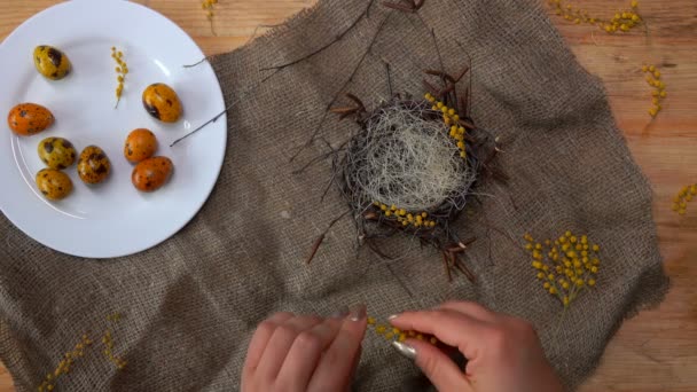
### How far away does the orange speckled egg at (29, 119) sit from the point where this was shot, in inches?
27.2 inches

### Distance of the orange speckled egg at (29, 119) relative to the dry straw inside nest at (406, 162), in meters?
0.284 meters

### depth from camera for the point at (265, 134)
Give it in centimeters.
72.1 centimeters

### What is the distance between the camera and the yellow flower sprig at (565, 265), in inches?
27.9 inches

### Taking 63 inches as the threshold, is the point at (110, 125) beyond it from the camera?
no

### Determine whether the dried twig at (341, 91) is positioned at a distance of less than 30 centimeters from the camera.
no

